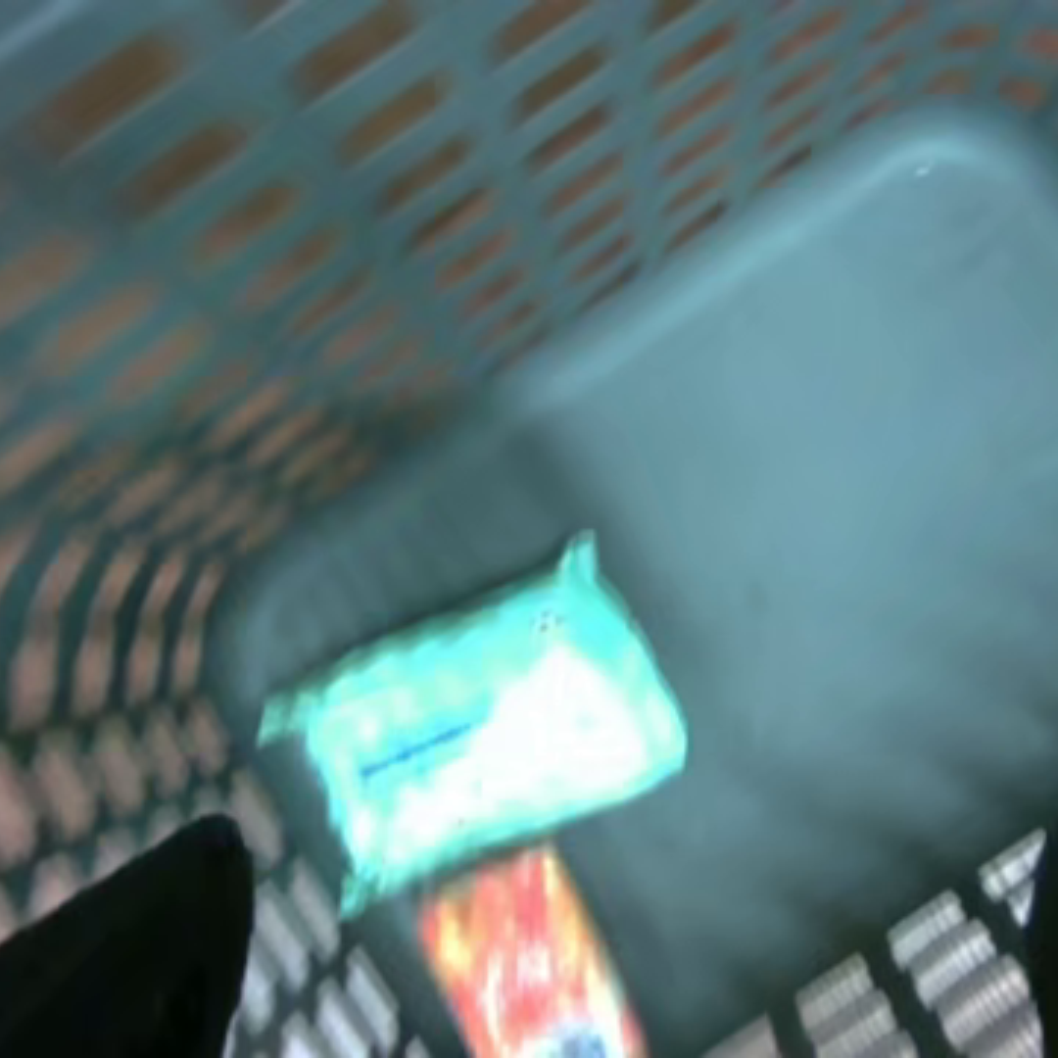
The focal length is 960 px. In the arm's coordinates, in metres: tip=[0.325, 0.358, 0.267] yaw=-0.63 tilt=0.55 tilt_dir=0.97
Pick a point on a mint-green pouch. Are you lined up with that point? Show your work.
Mint-green pouch: pixel (489, 724)
Going straight down, the gripper lands at: (635, 699)
Error right in the image ≈ -0.048 m
Error up in the image ≈ -0.008 m
Image right, in the arm's axes = (cos(yaw), sin(yaw)) = (cos(-0.63), sin(-0.63)) = (0.808, -0.589)
Image up, in the arm's axes = (-sin(yaw), cos(yaw)) = (0.589, 0.808)
Move = error right × image right + error up × image up = -0.048 × (0.808, -0.589) + (-0.008) × (0.589, 0.808) = (-0.043, 0.022) m
New position = tip + move = (0.325, 0.358) + (-0.043, 0.022) = (0.282, 0.380) m
Length of the move = √((-0.043)² + 0.022²) = 0.048 m
Lined up (within 0.02 m)? 0.048 ≥ 0.02, so no
